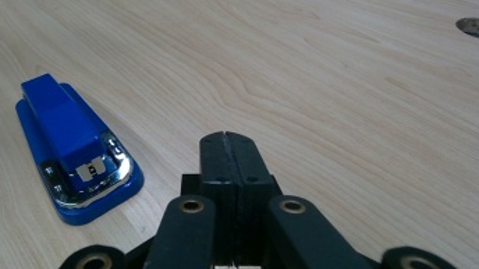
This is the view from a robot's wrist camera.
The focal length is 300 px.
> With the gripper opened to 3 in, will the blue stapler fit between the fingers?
yep
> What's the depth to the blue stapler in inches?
The camera is 6.9 in from the blue stapler.
